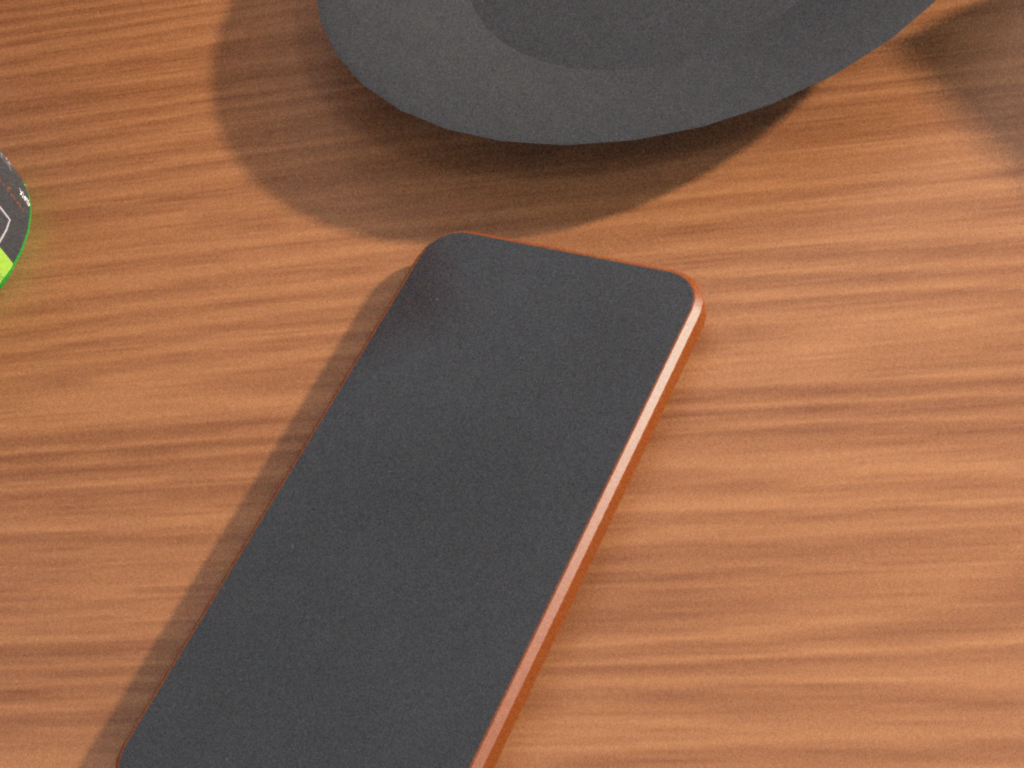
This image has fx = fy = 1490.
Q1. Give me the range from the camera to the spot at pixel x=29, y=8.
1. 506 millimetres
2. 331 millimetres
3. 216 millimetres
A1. 1

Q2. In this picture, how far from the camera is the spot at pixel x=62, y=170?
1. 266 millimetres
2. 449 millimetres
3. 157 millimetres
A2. 2

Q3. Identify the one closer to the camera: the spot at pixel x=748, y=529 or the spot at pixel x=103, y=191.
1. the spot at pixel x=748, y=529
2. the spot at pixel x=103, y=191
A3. 1

